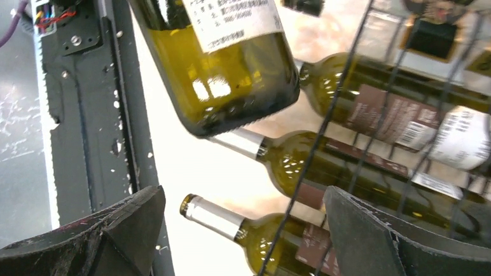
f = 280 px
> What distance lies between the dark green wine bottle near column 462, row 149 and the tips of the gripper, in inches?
The fingertips are 8.6 inches from the dark green wine bottle near column 462, row 149.
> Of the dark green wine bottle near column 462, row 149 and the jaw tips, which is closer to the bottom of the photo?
The jaw tips are nearer the bottom of the photo than the dark green wine bottle near column 462, row 149.
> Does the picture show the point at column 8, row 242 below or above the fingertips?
In the picture, the point at column 8, row 242 is below the fingertips.
